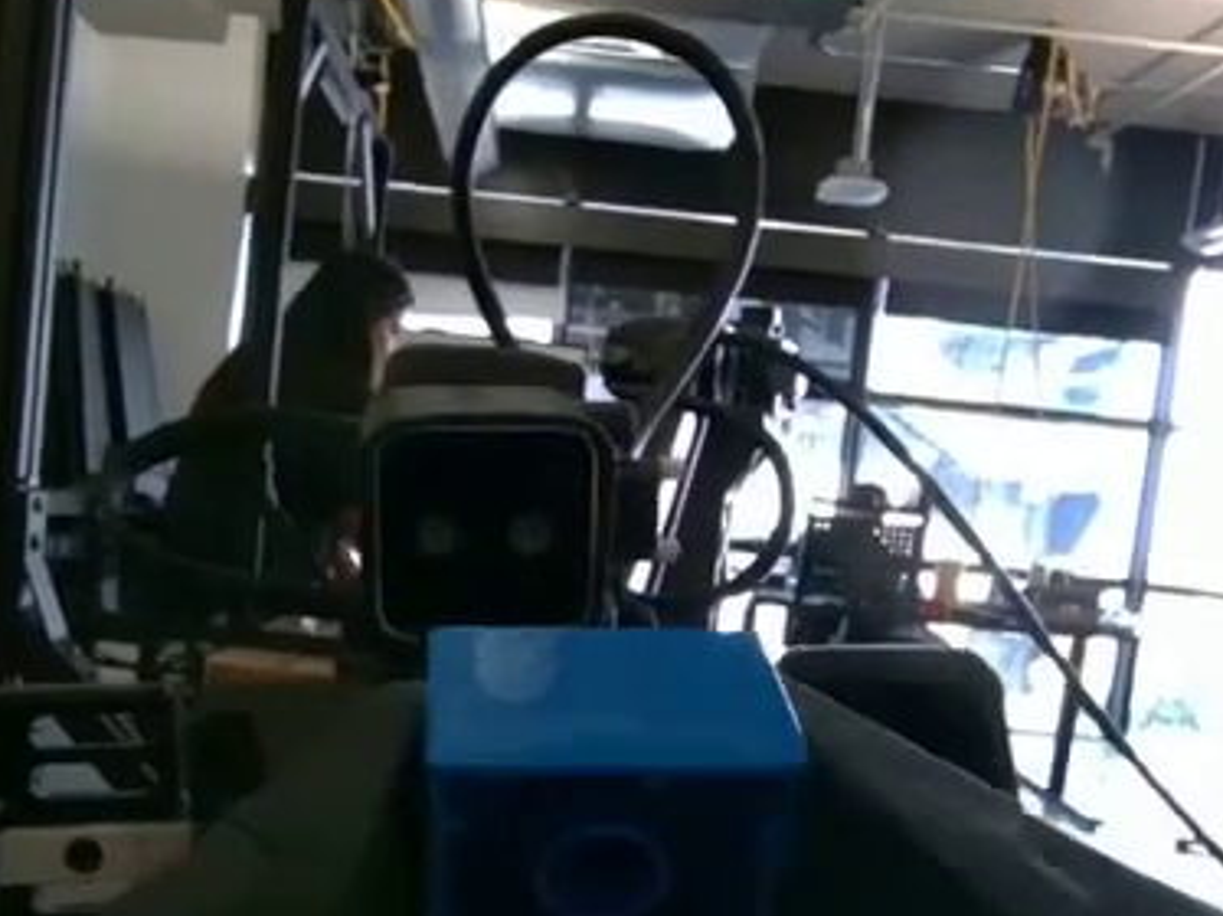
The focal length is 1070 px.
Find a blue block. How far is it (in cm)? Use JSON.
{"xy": [609, 734], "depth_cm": 8.5}
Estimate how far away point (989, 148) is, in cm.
393.8
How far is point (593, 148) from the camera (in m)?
3.923
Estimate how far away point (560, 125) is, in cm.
387.0
